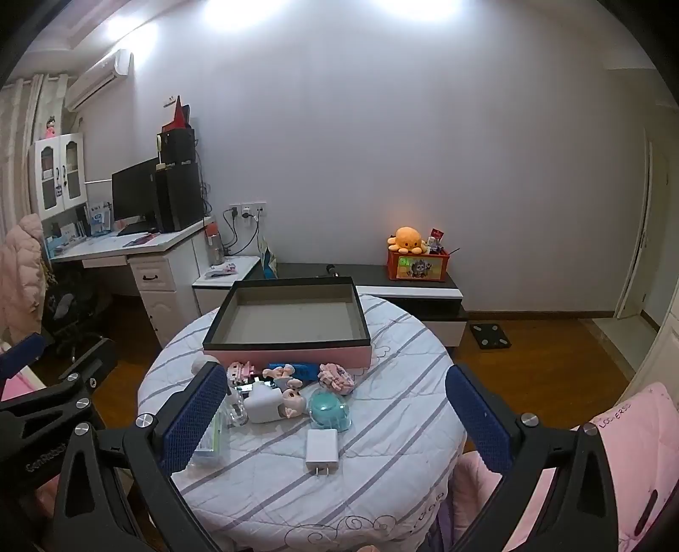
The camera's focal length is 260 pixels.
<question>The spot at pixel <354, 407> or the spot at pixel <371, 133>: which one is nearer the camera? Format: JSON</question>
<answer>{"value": "spot at pixel <354, 407>"}</answer>
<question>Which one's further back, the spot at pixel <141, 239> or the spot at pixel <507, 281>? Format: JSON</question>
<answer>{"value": "spot at pixel <507, 281>"}</answer>
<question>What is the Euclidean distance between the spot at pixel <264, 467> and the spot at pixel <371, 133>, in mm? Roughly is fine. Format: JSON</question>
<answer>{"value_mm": 1490}</answer>
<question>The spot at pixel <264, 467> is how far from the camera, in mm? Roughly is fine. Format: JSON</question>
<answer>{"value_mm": 262}</answer>
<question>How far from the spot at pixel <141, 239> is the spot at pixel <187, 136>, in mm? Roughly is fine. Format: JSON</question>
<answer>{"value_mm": 643}</answer>
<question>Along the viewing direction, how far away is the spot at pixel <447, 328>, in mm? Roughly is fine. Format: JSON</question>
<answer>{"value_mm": 1326}</answer>
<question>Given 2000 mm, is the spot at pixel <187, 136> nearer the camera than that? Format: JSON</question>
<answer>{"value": true}</answer>
